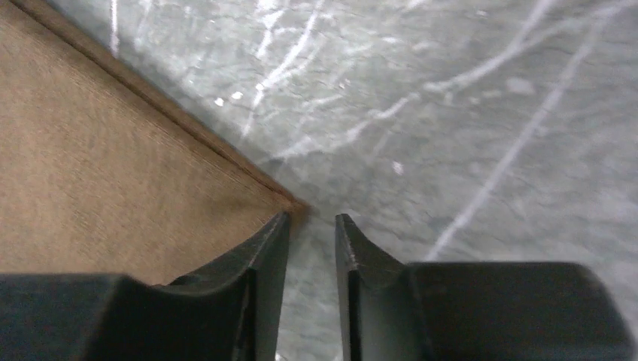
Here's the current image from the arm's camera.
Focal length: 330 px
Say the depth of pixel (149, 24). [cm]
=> 16.6cm
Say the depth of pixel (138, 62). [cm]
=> 17.4cm
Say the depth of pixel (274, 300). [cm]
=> 10.7cm
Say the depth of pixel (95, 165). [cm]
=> 19.1cm
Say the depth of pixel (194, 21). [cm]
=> 15.8cm
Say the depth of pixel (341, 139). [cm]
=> 14.7cm
